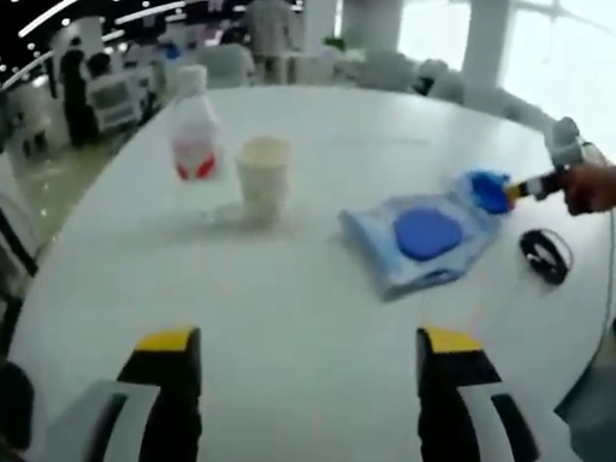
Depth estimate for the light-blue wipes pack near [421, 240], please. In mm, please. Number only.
273
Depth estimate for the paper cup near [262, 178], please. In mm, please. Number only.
252
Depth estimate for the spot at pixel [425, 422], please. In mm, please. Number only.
70
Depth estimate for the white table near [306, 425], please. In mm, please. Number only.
141
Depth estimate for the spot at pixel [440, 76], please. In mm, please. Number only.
1717
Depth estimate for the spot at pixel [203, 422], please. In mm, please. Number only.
133
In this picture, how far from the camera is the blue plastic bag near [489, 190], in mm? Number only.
332
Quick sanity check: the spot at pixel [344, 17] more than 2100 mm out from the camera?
yes
